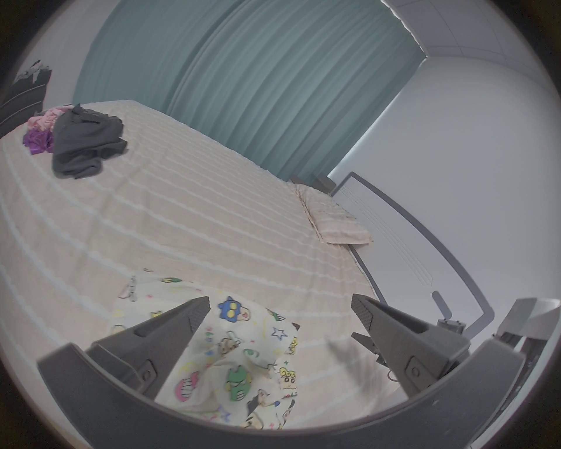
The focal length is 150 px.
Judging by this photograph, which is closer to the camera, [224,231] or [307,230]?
[224,231]

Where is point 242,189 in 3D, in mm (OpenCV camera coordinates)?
(-164, -157, 665)

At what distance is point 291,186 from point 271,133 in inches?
22.07

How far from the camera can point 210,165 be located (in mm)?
651

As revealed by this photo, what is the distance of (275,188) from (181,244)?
0.771m

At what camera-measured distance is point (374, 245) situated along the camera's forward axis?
88.6cm

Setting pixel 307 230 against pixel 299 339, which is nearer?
pixel 299 339

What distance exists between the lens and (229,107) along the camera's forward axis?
108.2 cm

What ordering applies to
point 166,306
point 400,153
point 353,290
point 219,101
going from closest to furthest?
point 166,306
point 353,290
point 400,153
point 219,101

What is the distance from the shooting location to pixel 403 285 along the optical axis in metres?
0.634

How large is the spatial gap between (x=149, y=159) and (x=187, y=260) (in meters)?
0.417

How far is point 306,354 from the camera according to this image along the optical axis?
10.59 inches

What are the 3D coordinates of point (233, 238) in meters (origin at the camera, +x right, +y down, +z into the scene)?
(-0.127, 0.037, 0.410)

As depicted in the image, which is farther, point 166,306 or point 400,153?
point 400,153

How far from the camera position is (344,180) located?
137.1 cm

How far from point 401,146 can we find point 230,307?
1.526 meters

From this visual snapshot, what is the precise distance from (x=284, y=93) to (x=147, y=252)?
1507 mm

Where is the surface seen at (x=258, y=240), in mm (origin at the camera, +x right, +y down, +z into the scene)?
(-66, 50, 467)

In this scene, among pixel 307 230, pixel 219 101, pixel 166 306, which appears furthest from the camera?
pixel 219 101

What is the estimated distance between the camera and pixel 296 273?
0.461 m

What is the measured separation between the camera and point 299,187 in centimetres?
122.5

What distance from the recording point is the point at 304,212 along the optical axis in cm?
95.4

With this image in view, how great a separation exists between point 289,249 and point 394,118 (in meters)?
1.690
